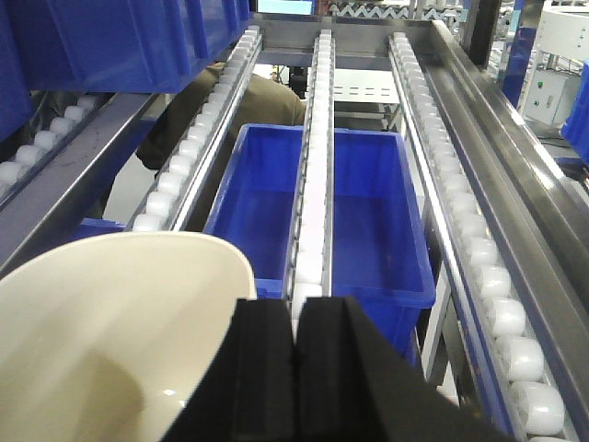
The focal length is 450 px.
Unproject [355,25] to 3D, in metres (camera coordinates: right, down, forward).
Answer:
(0.120, -0.357, 0.921)

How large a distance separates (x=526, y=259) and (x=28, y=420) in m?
0.411

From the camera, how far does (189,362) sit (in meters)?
0.291

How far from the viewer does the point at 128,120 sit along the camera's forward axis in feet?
1.706

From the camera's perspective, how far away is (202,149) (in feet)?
1.758

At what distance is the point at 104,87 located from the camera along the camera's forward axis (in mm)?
567

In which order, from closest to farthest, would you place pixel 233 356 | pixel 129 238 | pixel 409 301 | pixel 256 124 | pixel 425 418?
pixel 425 418 → pixel 233 356 → pixel 129 238 → pixel 409 301 → pixel 256 124

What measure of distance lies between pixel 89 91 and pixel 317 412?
0.587 meters

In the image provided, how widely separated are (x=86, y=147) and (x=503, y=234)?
17.04 inches

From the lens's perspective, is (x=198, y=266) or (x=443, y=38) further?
(x=443, y=38)

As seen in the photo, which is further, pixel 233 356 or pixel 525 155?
pixel 525 155

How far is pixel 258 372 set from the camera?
0.279ft

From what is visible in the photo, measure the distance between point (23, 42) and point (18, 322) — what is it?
1.479ft

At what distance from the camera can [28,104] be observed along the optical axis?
53.9cm

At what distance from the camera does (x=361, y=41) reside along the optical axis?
922 millimetres

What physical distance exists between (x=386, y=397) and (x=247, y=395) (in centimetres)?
2.3

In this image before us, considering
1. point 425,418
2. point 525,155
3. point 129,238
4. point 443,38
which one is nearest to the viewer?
point 425,418

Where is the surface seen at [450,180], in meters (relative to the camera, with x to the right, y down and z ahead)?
(0.162, -0.024, 0.481)

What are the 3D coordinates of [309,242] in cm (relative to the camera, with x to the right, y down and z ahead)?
(1.2, 3.3, 39.2)

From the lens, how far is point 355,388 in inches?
3.28

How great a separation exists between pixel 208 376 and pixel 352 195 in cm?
94.2

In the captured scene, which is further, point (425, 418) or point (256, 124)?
point (256, 124)

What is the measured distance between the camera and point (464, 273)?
376mm
